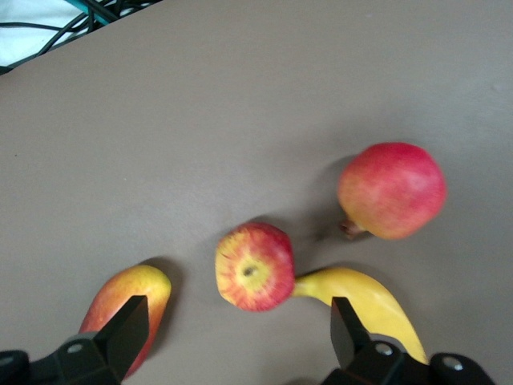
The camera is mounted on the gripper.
(1) To give the banana more sideways clearance from the apple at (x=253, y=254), which way should the banana be slid in the image, left or right?
Solution: right
(2) If y coordinates were measured upward from the bottom edge of the photo, which of the banana or the apple would have the smaller y?
Solution: the banana
(3) If the banana were in the middle of the frame, which direction, left or right, would the camera turn to put the apple there instead?
Solution: left
(4) In top-left-origin pixel coordinates, is the y of the apple minus the y of the banana negative or positive?
Solution: negative
